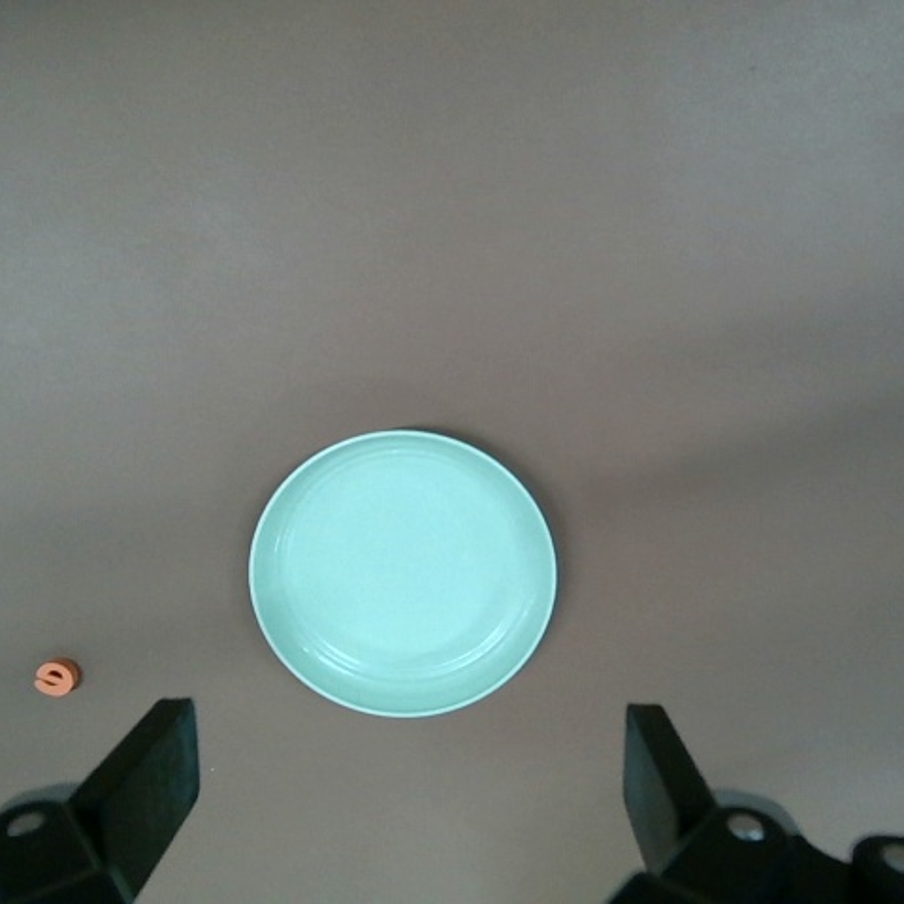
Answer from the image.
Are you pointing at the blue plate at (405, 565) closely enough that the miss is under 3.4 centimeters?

nope

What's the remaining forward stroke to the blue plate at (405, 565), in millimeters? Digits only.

323

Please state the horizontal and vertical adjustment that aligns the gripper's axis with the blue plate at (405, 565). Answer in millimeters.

left by 27; down by 52

